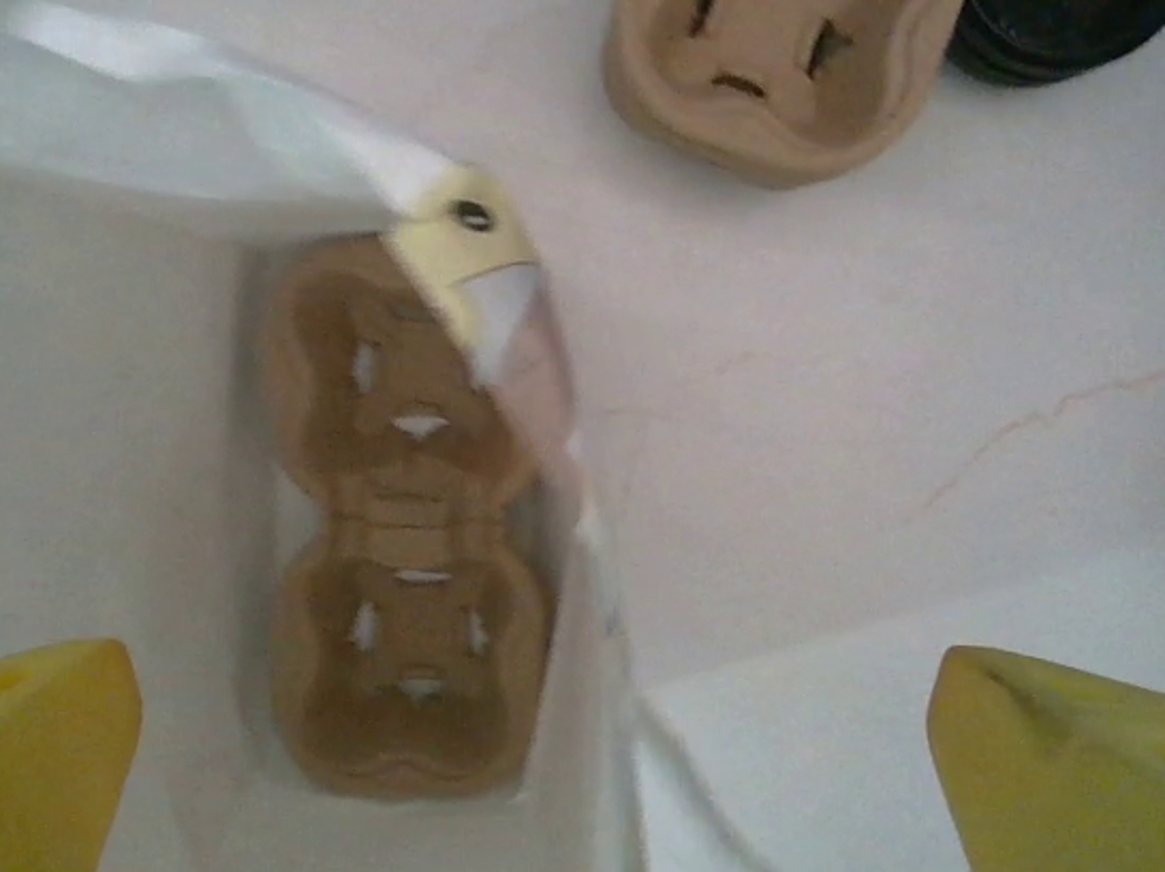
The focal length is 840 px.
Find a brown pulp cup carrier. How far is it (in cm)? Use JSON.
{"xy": [787, 9], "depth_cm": 30.6}
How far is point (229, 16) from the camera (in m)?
0.346
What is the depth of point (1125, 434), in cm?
36.0
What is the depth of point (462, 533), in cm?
34.2
